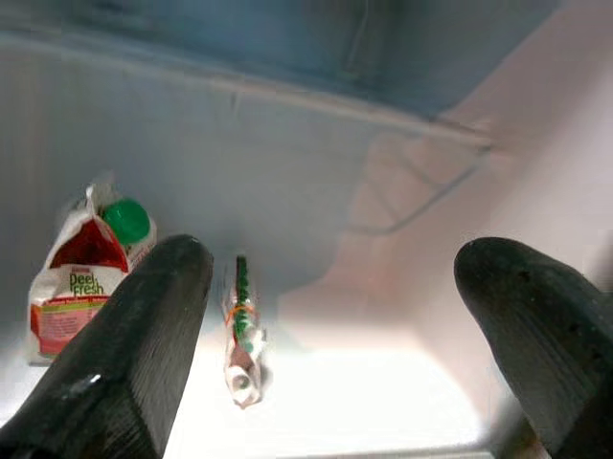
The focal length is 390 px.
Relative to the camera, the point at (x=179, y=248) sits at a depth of 8.8 centimeters.
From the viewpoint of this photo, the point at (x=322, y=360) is 28.8 centimeters away.
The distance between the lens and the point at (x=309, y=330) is 31.5 centimeters.
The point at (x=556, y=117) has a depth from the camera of 24.4 centimeters.
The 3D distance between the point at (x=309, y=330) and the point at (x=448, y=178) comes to 17.7 centimeters.
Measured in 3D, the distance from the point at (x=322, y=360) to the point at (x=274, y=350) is 3.7 centimeters.
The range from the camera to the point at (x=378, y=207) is 38.5 centimeters.
